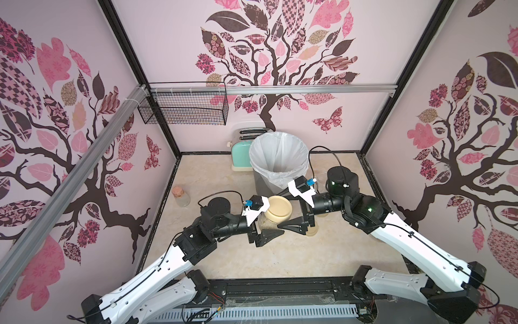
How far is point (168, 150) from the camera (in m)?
1.174
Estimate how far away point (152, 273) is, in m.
0.439
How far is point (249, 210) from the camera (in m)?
0.512
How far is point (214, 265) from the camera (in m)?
0.828
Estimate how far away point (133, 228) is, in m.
0.840
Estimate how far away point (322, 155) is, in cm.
124.4
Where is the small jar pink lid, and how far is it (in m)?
(181, 197), 0.938 m
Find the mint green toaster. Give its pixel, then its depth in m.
(240, 147), 1.025 m
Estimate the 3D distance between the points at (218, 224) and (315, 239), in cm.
55.8
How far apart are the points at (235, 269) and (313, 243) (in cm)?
35.8
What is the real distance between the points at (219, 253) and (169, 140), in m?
0.712
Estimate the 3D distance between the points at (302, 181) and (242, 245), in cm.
53.4
